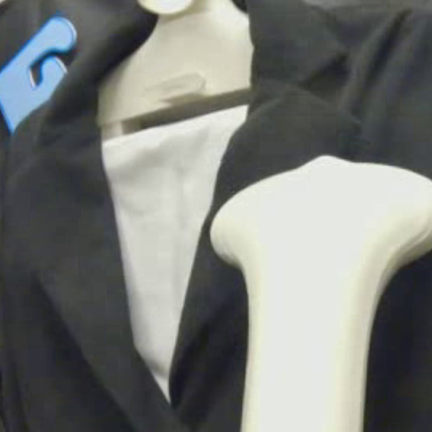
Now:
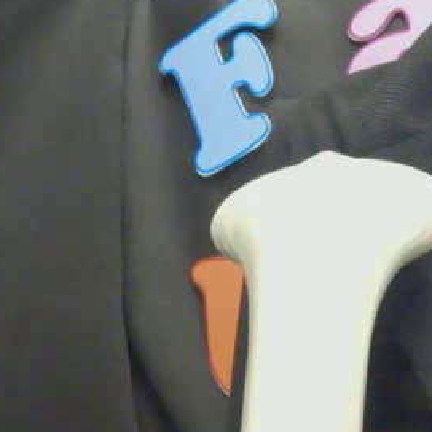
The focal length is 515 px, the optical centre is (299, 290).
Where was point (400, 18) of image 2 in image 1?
hidden
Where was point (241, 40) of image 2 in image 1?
[48, 65]
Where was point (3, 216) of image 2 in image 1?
out of view
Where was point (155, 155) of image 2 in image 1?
out of view
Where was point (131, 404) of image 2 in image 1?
out of view
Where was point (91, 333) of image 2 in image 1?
out of view
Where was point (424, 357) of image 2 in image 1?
[71, 303]
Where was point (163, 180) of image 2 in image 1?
out of view
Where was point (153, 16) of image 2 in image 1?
out of view
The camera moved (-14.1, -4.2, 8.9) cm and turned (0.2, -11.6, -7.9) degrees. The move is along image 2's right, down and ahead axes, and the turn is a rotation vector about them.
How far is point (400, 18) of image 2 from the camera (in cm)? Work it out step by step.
Same point in image 1: hidden, so can't triangulate
Depth ~ 70.2 cm
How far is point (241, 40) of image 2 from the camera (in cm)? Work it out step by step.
Same point in image 1: (48, 65)
Lens distortion: too large to triangulate
Depth ~ 81.8 cm
